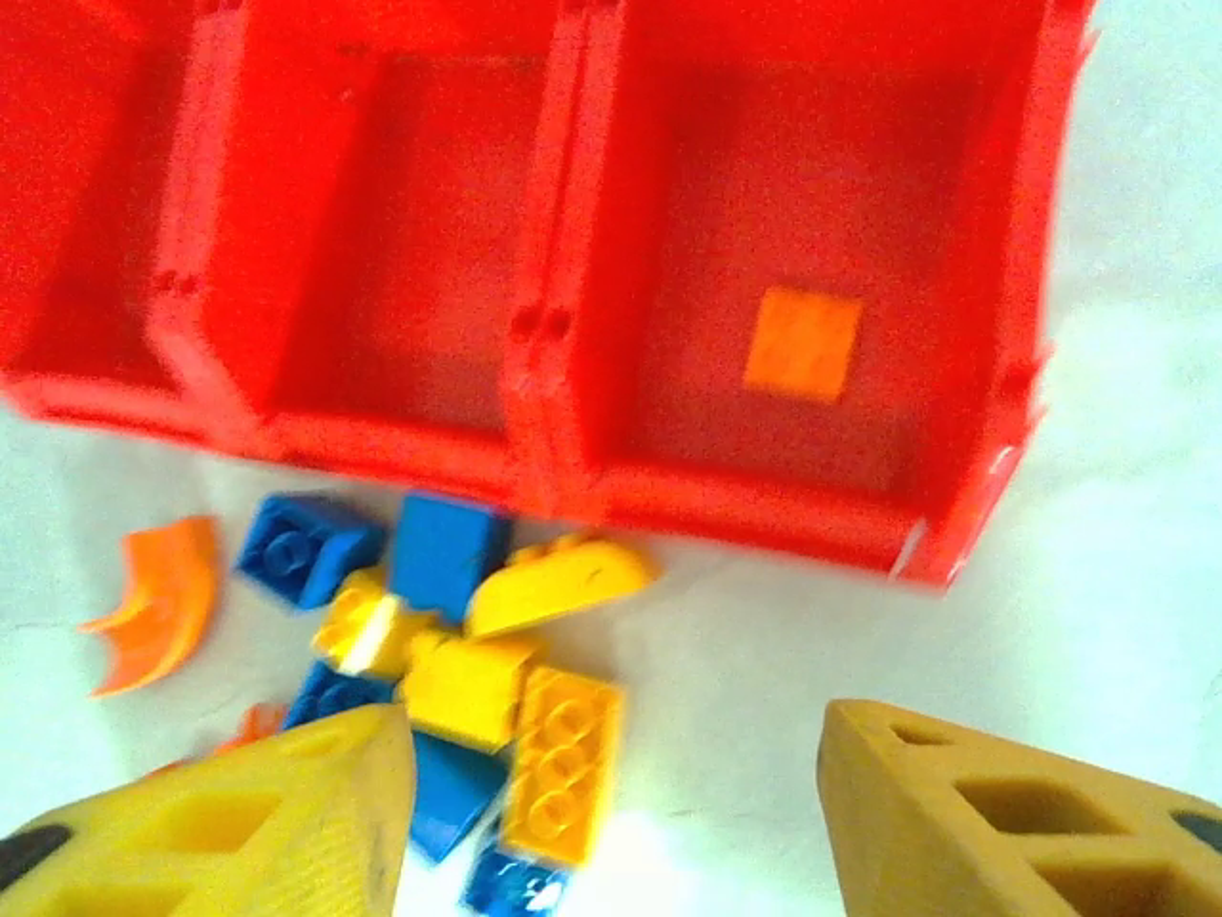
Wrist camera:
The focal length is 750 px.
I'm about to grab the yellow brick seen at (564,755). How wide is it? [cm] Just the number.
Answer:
3.6
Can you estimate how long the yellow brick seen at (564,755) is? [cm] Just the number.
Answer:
6.4
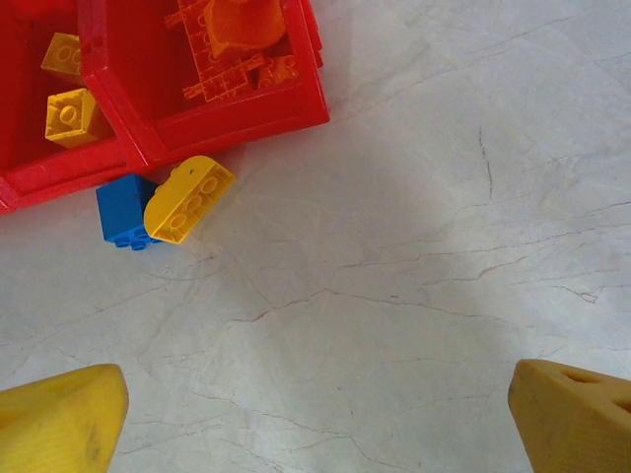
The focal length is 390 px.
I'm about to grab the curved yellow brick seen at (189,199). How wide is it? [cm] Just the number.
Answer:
3.4
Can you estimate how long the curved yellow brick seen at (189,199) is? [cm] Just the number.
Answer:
6.4
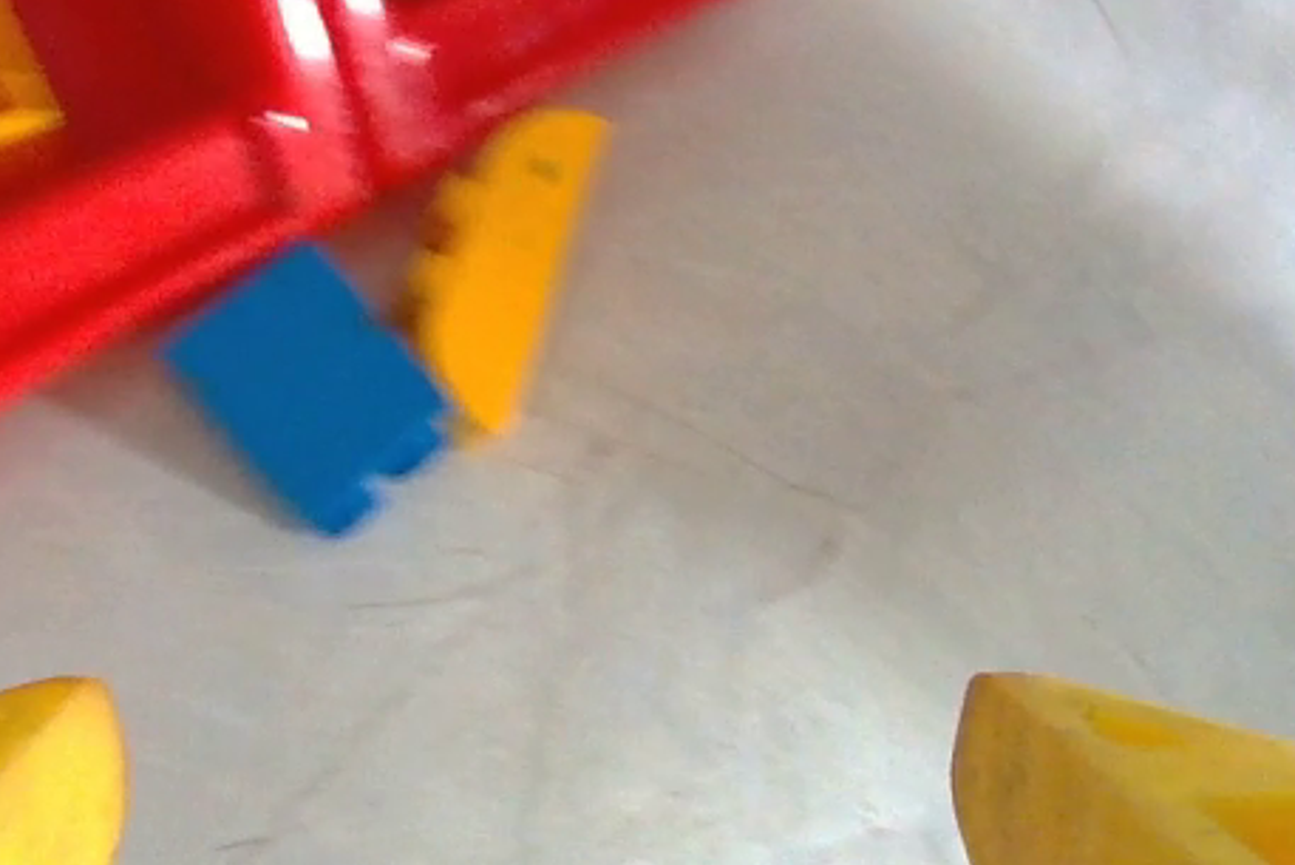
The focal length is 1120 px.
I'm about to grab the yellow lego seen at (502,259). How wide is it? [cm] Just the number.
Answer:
2.6
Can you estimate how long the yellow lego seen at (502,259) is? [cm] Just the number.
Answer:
5.6
